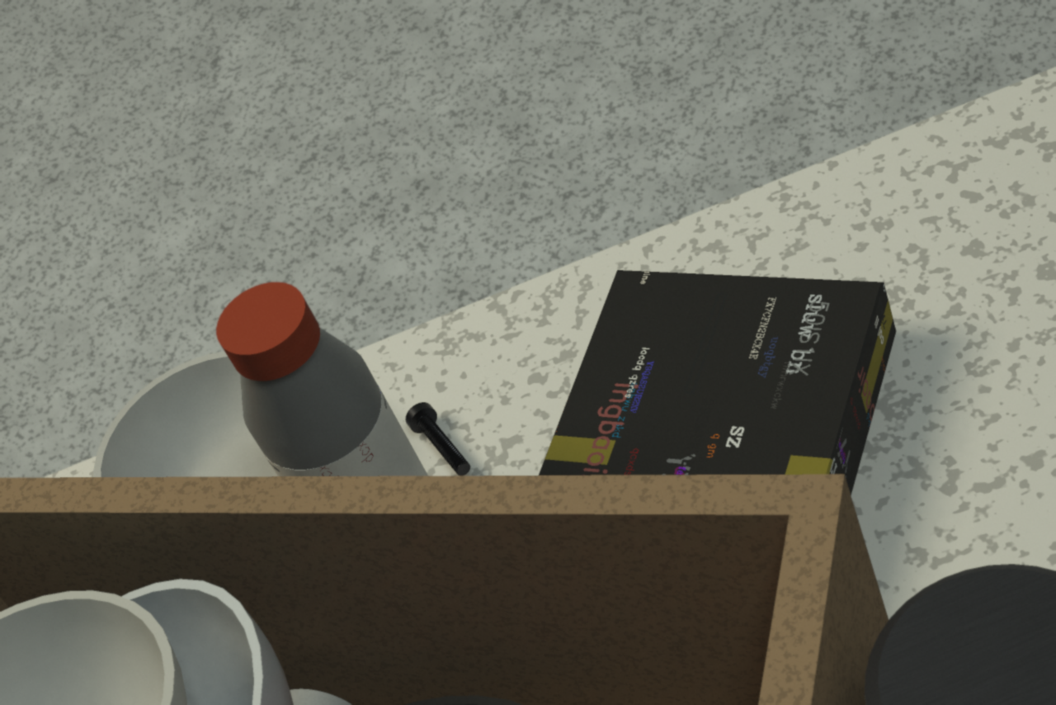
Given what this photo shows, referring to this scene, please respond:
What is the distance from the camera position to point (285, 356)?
24.75 inches

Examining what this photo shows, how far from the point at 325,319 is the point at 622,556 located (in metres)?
1.417

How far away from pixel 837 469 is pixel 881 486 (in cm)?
2.4

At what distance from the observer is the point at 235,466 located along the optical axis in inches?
30.16

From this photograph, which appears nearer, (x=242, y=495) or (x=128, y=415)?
(x=242, y=495)

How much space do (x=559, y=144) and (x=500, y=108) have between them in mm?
98

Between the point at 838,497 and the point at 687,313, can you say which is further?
the point at 687,313

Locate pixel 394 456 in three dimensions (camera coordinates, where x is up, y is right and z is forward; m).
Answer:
(-0.034, -0.044, 0.674)

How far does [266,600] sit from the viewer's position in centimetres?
62.7

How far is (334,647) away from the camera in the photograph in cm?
64.2

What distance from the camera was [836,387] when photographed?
2.209 feet

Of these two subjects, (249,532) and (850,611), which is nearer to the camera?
(850,611)

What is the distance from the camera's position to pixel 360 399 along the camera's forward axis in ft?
2.138

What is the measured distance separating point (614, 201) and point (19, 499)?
4.468 ft

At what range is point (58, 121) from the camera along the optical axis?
2.305 metres

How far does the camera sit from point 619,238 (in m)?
1.913

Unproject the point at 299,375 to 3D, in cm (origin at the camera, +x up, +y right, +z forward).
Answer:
(-0.7, -7.2, 63.7)

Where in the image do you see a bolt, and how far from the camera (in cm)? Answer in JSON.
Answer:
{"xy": [427, 425], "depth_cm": 74.5}
